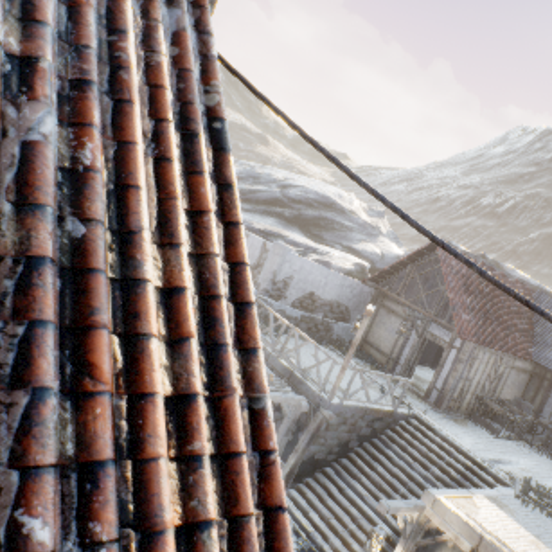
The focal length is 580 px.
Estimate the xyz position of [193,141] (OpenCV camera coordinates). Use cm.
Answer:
(-37, -66, 292)

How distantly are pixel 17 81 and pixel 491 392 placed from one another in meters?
23.1

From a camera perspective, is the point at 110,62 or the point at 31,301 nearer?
the point at 31,301

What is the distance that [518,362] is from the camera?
22.9m

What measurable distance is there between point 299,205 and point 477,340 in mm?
20429

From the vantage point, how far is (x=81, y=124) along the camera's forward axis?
246cm

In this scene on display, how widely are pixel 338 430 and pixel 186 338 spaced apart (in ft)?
54.0

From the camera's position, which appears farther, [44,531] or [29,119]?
[29,119]

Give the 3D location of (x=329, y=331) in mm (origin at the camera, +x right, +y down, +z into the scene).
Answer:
(2515, 2404, 25039)

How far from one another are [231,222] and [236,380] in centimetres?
80

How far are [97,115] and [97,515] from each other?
1.52 meters

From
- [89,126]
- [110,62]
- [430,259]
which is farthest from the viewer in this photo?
[430,259]

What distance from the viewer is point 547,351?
23.1 m

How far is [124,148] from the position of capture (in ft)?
8.45

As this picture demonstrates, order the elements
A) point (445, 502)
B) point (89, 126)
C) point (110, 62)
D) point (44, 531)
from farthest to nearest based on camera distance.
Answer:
point (445, 502) → point (110, 62) → point (89, 126) → point (44, 531)

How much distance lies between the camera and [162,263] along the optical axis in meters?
2.51

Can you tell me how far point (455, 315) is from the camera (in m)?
20.5

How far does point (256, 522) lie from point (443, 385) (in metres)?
20.3

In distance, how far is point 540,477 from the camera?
17907 mm

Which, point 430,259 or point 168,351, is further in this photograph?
point 430,259

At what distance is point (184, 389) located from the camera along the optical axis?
229 cm

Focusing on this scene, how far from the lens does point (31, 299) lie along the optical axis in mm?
2009

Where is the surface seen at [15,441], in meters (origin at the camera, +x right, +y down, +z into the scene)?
(-0.71, 0.47, 1.83)
